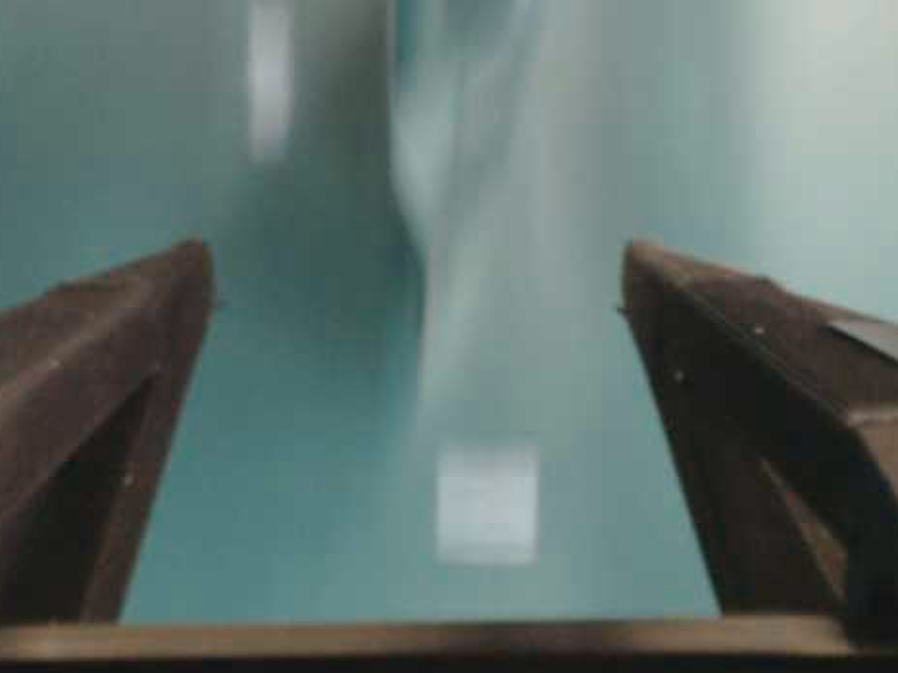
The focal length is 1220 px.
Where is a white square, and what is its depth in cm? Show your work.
Position in the image: (489, 506)
Edges: (487, 447), (487, 564)
Span in the image = 564 - 447 = 117 px
True span ~ 2.1 cm
Depth = focal length * true span / span in the image = 1220 * 2.1 / 117 = 21.9 cm
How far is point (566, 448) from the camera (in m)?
0.23
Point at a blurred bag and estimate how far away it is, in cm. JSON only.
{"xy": [479, 43], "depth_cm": 26.3}
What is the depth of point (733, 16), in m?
0.27
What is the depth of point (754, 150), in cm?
25.2
